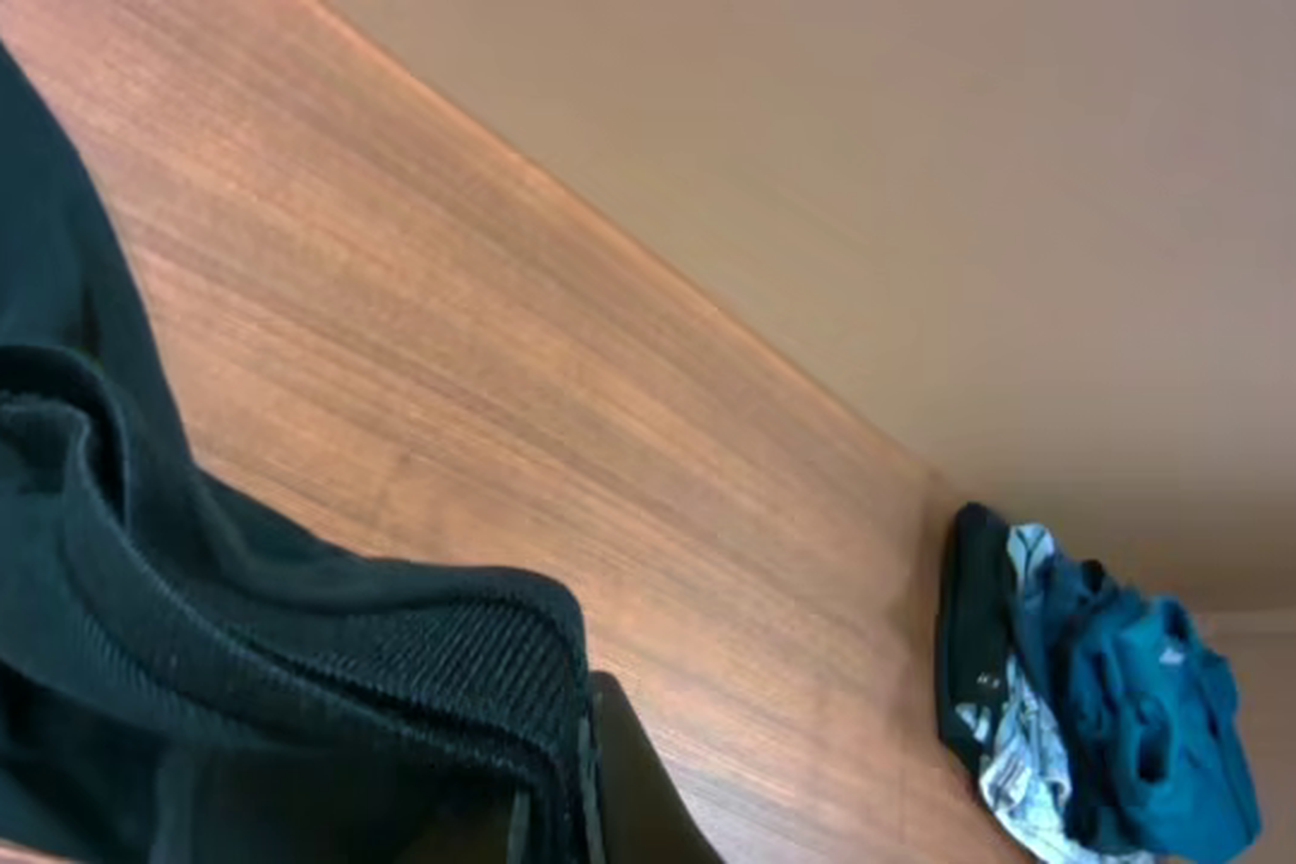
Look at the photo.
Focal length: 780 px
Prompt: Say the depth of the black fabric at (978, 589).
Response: 716 millimeters

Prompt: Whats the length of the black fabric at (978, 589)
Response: 244 millimeters

